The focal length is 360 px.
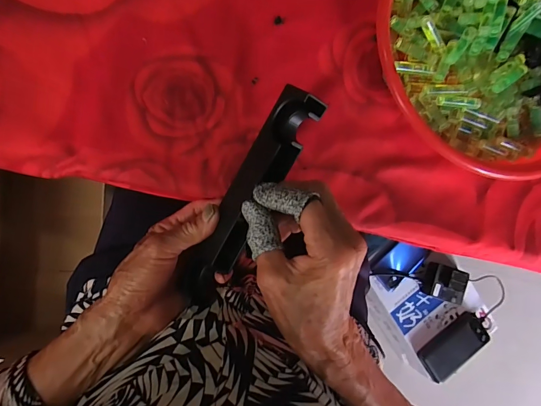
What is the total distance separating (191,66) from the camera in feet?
1.004

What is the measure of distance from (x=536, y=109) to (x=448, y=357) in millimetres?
582

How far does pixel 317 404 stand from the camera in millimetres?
269

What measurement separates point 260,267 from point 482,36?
0.288 meters

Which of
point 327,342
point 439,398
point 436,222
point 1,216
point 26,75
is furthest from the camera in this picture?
point 439,398

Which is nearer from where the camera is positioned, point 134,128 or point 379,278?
point 134,128

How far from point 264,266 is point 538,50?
0.333 meters

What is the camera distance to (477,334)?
2.563ft

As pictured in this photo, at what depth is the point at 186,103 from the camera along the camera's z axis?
303 millimetres

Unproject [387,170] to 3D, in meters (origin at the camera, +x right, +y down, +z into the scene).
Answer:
(0.108, -0.030, 0.336)

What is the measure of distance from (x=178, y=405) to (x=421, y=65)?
34.7 cm

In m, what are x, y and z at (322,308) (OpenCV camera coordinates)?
(0.033, 0.069, 0.233)

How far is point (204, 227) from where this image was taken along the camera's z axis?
0.292 m

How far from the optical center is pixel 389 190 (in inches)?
13.25

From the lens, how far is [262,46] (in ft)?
1.050

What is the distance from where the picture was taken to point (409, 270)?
77.4 cm

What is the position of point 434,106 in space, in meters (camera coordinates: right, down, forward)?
(0.149, -0.088, 0.333)

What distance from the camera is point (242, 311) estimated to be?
31.1 cm

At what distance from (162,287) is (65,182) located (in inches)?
23.82

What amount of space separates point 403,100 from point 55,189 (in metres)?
0.729

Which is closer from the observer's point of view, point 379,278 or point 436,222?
point 436,222

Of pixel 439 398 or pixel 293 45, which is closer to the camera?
pixel 293 45

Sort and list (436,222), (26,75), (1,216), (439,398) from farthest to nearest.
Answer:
(439,398) > (1,216) > (436,222) > (26,75)
